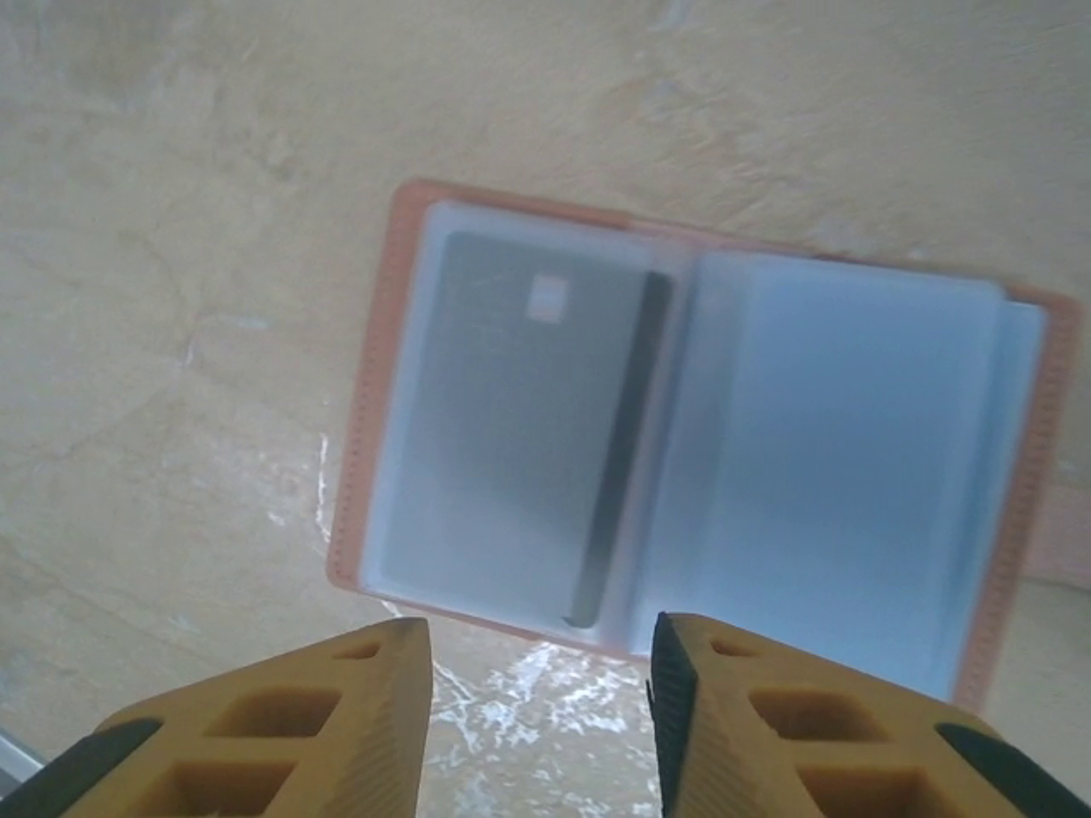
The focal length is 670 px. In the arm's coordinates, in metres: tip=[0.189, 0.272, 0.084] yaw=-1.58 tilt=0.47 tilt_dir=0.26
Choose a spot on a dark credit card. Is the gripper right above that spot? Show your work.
Dark credit card: pixel (513, 425)
Spot straight below the gripper: (585, 544)
Error right in the image: about -0.017 m
Error up in the image: about 0.028 m
Image right, in the arm's axes = (cos(yaw), sin(yaw)) = (cos(-1.58), sin(-1.58)) = (-0.009, -1.000)
Image up, in the arm's axes = (-sin(yaw), cos(yaw)) = (1.000, -0.009)
Move = error right * image right + error up * image up = -0.017 * (-0.009, -1.000) + 0.028 * (1.000, -0.009) = (0.028, 0.017) m
Target = tip + move = (0.189, 0.272) + (0.028, 0.017) = (0.217, 0.289) m
Distance to move = sqrt(0.028^2 + 0.017^2) = 0.033 m
Lined up (within 0.02 m)? 0.033 >= 0.02, so no
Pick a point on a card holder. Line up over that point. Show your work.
Card holder: pixel (1004, 512)
Spot straight below the gripper: (585, 544)
Error right in the image: about 0.095 m
Error up in the image: about 0.009 m
Image right, in the arm's axes = (cos(yaw), sin(yaw)) = (cos(-1.58), sin(-1.58)) = (-0.009, -1.000)
Image up, in the arm's axes = (-sin(yaw), cos(yaw)) = (1.000, -0.009)
Move = error right * image right + error up * image up = 0.095 * (-0.009, -1.000) + 0.009 * (1.000, -0.009) = (0.008, -0.095) m
Target = tip + move = (0.189, 0.272) + (0.008, -0.095) = (0.197, 0.177) m
Distance to move = sqrt(0.008^2 + (-0.095)^2) = 0.095 m
Lined up to begin with (within 0.02 m)? 0.095 >= 0.02, so no
